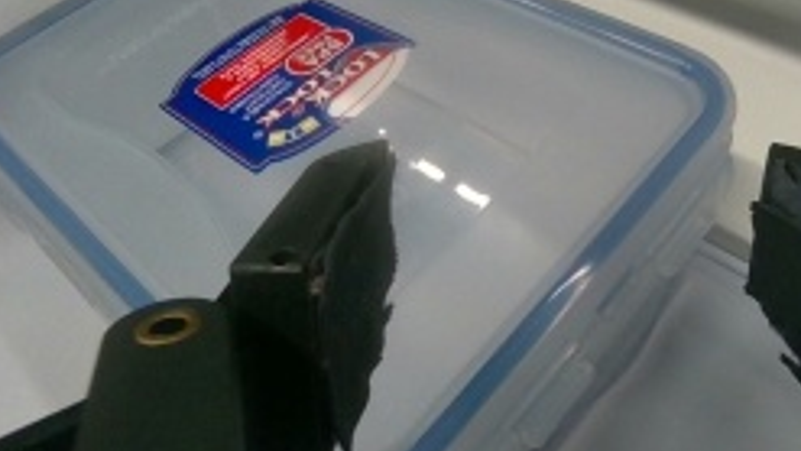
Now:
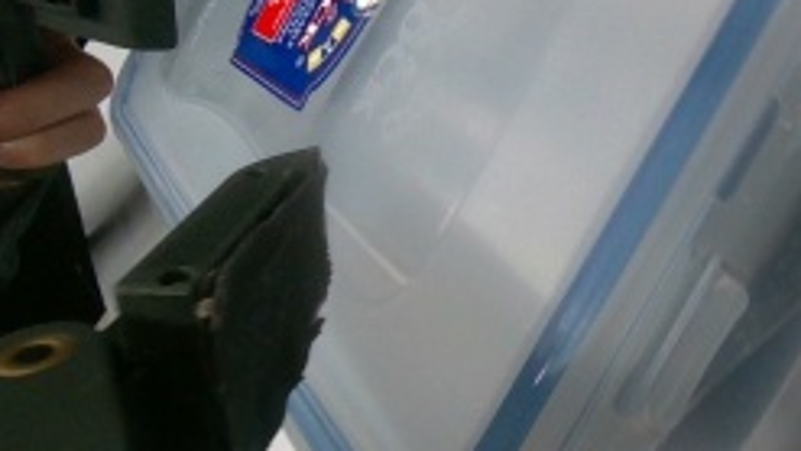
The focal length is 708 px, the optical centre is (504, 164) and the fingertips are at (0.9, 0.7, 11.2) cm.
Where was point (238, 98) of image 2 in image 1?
[168, 140]
